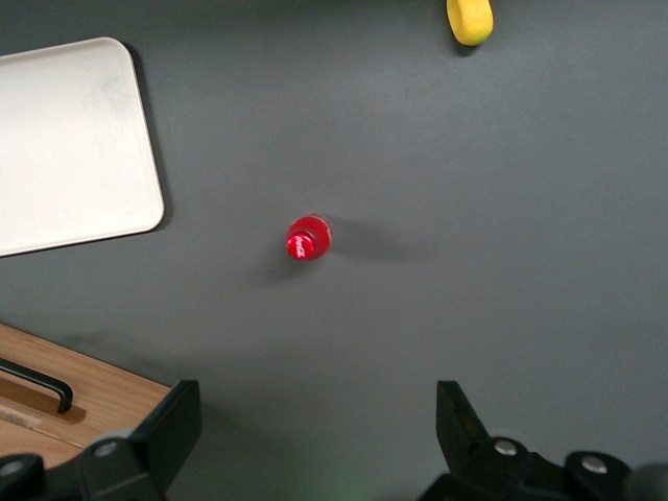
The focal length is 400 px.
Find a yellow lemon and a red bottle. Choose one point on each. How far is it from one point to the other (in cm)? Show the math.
Yellow lemon: pixel (470, 20), depth ≈ 48.7 cm
Red bottle: pixel (308, 237), depth ≈ 43.9 cm
Gap across the image ≈ 33.0 cm
Depth gap = 48.7 - 43.9 = 4.8 cm
Total distance = √(gap across the image² + depth gap²) = √(33.0² + 4.8²) = 33.3 cm
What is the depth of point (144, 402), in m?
0.572
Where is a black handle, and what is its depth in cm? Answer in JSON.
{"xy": [43, 380], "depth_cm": 49.8}
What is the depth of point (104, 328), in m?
0.610
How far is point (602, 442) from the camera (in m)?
0.615
